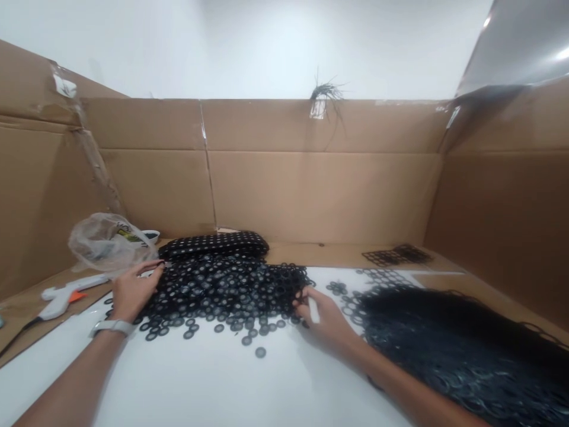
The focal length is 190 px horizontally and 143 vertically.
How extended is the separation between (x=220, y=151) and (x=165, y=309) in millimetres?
578

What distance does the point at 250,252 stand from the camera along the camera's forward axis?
624 mm

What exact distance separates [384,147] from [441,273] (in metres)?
0.544

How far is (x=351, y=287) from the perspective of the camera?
1.736 ft

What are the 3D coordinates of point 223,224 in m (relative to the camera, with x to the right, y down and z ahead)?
(-0.244, 0.057, 0.727)

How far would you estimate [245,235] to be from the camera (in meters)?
0.675

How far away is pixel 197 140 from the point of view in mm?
566

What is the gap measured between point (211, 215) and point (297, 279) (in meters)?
0.436

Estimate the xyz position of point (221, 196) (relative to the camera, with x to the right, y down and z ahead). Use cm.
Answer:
(-23.1, -8.1, 66.8)

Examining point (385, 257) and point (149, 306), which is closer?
point (149, 306)

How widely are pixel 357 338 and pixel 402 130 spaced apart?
0.688 m

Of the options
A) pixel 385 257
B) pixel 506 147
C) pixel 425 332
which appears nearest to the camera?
pixel 425 332

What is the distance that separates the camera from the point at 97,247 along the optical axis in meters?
0.522

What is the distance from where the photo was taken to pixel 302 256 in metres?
0.669

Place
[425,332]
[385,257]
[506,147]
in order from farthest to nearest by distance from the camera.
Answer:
[385,257], [506,147], [425,332]

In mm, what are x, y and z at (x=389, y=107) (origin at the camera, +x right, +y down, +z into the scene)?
(288, -390, 550)

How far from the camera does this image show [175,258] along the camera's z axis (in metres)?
0.556

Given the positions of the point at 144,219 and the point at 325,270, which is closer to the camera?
the point at 325,270

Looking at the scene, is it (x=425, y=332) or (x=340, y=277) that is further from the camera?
(x=340, y=277)

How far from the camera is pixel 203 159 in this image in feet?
1.965

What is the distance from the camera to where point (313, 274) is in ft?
1.886

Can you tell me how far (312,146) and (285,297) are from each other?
0.567m

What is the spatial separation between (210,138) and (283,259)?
565mm
